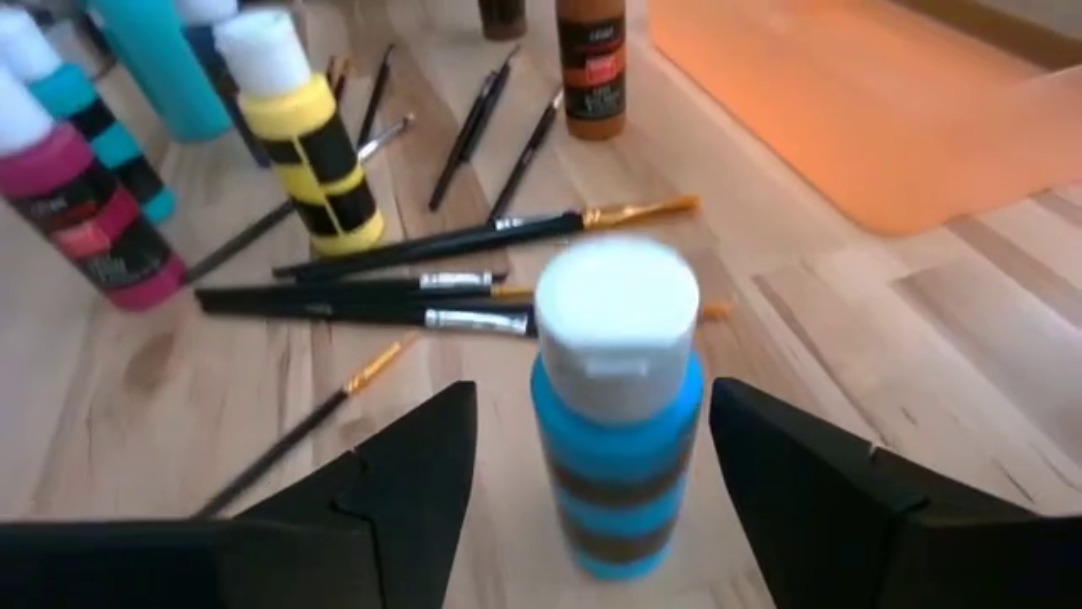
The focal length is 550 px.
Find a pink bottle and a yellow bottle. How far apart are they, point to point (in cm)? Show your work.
Pink bottle: pixel (61, 188), depth ≈ 20.1 cm
Yellow bottle: pixel (288, 98), depth ≈ 20.2 cm
Gap in the image plane ≈ 9.1 cm
Depth gap = 20.2 − 20.1 = 0.1 cm
Total distance = √(gap in the image plane² + depth gap²) = √(9.1² + 0.1²) = 9.1 cm
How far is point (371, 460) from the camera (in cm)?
7.0
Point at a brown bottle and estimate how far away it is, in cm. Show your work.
Location: (599, 119)
Opposite edges: (563, 70), (624, 70)
Span in pixels = 624 − 563 = 61 px
Actual span ≈ 3.1 cm
Distance = focal length × actual span / span in pixels = 550 × 3.1 / 61 = 28.0 cm
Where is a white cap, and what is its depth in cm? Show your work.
Location: (617, 286)
Opposite edges: (617, 235), (617, 422)
Span in pixels = 422 − 235 = 187 px
Actual span ≈ 3.2 cm
Distance = focal length × actual span / span in pixels = 550 × 3.2 / 187 = 9.4 cm
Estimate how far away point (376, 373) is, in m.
0.207
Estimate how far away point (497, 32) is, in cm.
39.8
